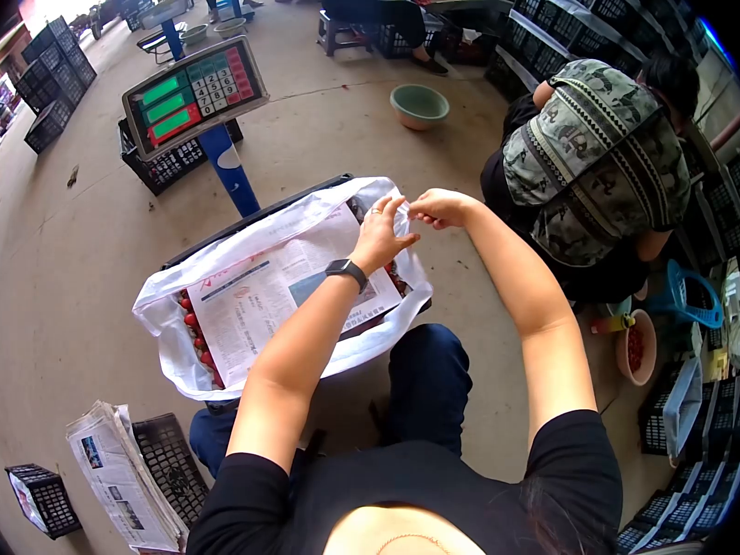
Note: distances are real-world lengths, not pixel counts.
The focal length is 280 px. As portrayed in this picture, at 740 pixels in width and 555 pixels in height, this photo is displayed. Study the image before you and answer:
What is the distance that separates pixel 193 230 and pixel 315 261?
2.229ft

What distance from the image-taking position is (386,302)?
543mm

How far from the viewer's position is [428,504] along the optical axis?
0.20 metres

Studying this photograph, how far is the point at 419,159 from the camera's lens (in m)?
1.14

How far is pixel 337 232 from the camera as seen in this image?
571mm

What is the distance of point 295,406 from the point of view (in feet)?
0.92

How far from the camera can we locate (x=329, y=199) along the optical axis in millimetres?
562

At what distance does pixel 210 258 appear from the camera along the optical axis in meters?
0.50

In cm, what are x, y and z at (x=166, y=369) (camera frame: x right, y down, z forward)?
(-39.9, 18.0, 43.2)

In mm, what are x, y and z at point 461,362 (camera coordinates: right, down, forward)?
(188, 172, 539)

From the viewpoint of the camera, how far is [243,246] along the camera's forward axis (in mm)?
521

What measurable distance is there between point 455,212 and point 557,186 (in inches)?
12.82

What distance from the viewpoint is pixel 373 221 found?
0.45 metres

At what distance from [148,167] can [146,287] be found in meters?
0.87

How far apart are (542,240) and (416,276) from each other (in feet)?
1.30

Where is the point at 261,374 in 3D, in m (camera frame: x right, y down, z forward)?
(-0.118, 0.107, 0.282)

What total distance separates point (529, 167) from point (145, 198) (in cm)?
145.4

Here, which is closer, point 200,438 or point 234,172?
point 200,438

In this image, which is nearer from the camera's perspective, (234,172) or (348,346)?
(348,346)

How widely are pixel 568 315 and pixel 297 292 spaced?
17.40 inches

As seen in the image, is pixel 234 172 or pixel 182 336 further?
pixel 234 172
